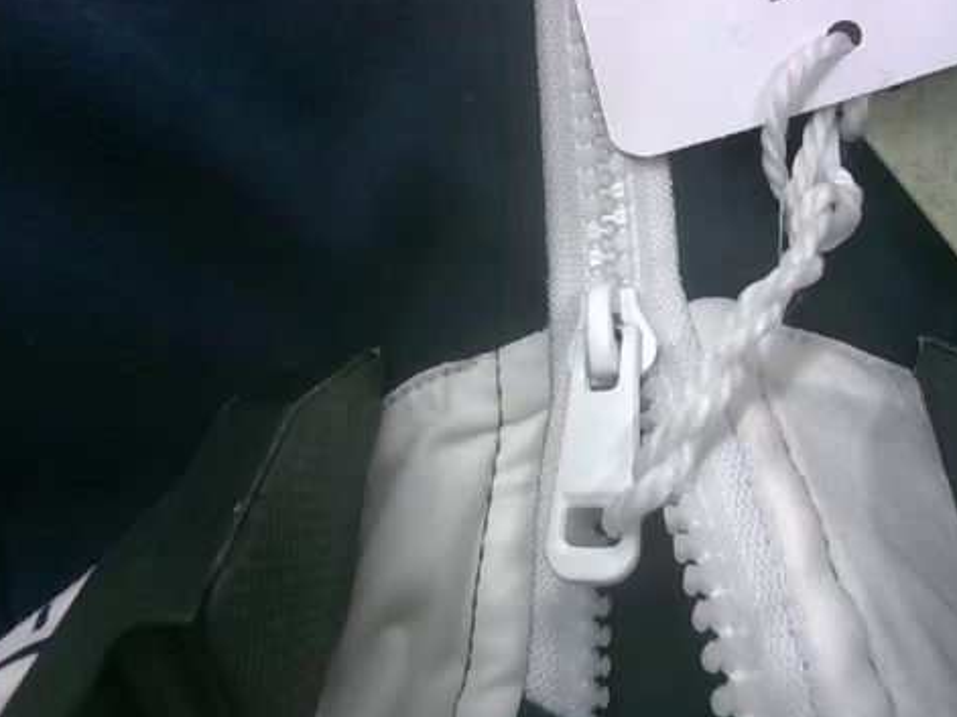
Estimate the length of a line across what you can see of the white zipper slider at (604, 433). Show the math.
True span ≈ 3.3 cm
Endpoints: (589, 584), (620, 289)
Span in the image = √((620 - 589)² + (584 - 289)²) = 297 px
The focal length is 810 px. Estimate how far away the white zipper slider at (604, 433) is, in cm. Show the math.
Distance from the camera = focal length × true span / span in the image = 810 × 3.3 / 297 = 9.0 cm
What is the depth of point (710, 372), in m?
0.090
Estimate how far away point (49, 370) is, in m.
0.083
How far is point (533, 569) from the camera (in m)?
0.090
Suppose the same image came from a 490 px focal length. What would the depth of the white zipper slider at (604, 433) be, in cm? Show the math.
Distance from the camera = focal length × true span / span in the image = 490 × 3.3 / 297 = 5.4 cm
